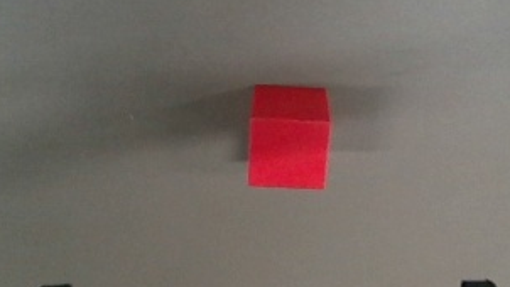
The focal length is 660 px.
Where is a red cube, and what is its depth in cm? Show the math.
Location: (292, 117)
Endpoints: (287, 188), (292, 87)
Span in the image = √((292 − 287)² + (188 − 87)²) = 101 px
Actual span ≈ 4.7 cm
Distance = focal length × actual span / span in the image = 660 × 4.7 / 101 = 30.7 cm
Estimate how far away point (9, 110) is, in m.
0.310
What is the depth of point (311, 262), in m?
0.349
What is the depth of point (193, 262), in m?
0.346
